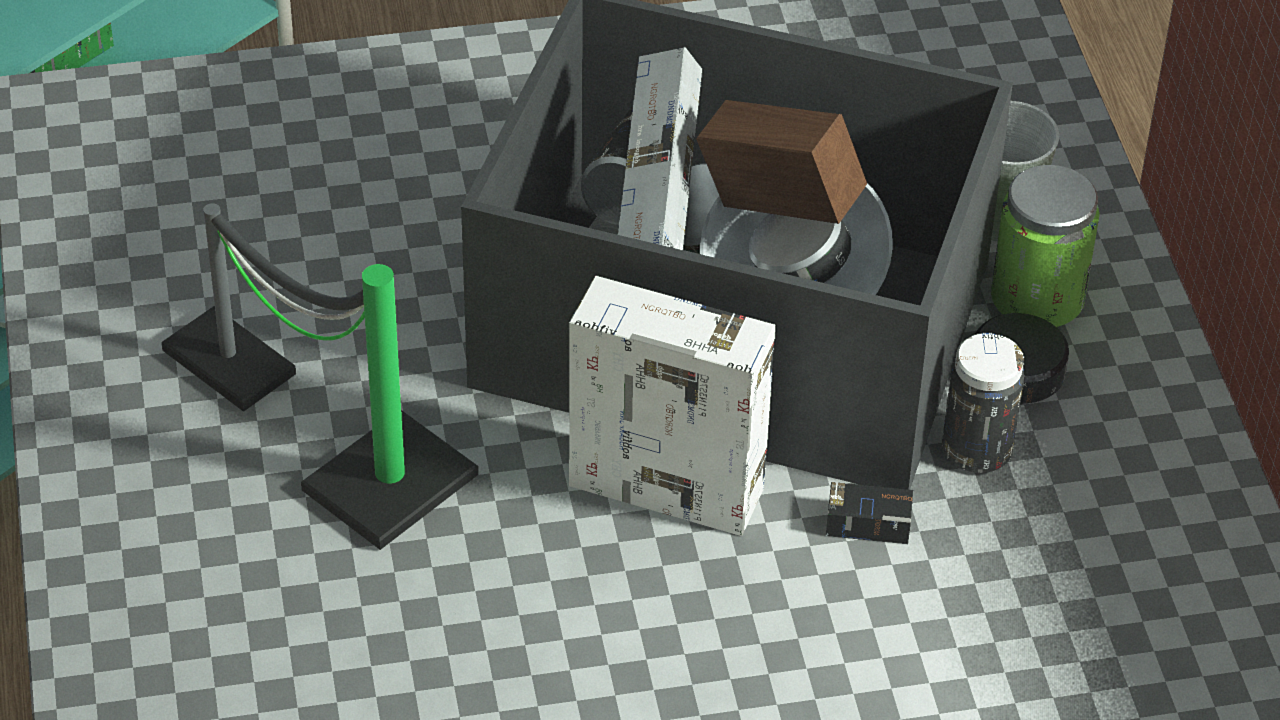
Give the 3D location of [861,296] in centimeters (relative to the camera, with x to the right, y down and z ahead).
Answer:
(17.9, -5.1, 253.2)

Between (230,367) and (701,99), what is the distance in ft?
1.599

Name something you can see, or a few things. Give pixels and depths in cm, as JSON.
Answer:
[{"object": "box", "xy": [669, 404], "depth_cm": 255.8}, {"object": "jar", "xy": [983, 403], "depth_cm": 262.6}]

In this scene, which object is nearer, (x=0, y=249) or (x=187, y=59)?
(x=0, y=249)

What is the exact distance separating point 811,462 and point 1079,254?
0.308 meters

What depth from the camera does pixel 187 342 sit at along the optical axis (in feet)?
9.078

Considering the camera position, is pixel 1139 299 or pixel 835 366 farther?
pixel 1139 299

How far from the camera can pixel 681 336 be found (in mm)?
2523

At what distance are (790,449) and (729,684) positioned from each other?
24.4 centimetres

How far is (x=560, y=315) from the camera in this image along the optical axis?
265.2 centimetres

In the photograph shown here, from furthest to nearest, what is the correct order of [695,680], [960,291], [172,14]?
[172,14] → [960,291] → [695,680]

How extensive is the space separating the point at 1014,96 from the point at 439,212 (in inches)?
22.67

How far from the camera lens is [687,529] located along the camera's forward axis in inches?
104.22

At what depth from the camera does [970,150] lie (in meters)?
2.773

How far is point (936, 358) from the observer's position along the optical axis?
2642mm

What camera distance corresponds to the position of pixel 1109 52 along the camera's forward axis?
4.376 meters

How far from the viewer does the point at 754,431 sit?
2.571m

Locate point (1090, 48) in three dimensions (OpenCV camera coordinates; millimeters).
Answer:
(631, -436, 4381)
